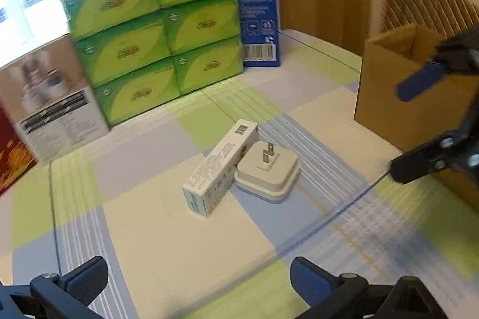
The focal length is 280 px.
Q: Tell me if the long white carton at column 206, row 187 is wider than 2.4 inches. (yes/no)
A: no
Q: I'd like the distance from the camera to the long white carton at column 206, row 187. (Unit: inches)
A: 10.8 inches
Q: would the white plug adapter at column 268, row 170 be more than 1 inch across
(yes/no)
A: yes
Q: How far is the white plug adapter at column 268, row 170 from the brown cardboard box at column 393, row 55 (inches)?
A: 8.3 inches
